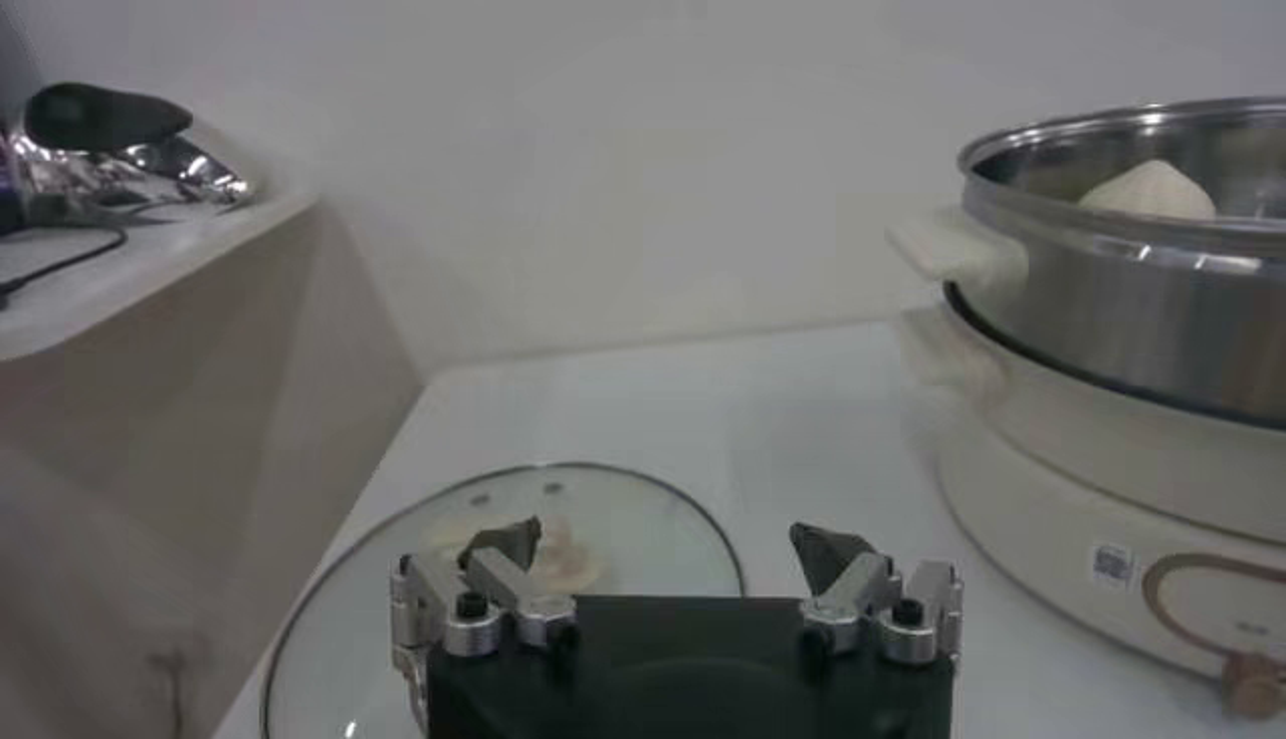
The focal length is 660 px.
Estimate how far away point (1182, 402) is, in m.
0.256
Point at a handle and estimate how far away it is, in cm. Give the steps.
Pixel: (953, 250)
Endpoints: (886, 235), (1025, 254)
Size in pixels = √((1025 - 886)² + (254 - 235)²) = 140 px
True size ≈ 7.0 cm
Depth = focal length × true size / size in pixels = 660 × 7.0 / 140 = 33.0 cm
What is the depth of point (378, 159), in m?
0.627
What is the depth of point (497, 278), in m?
0.680
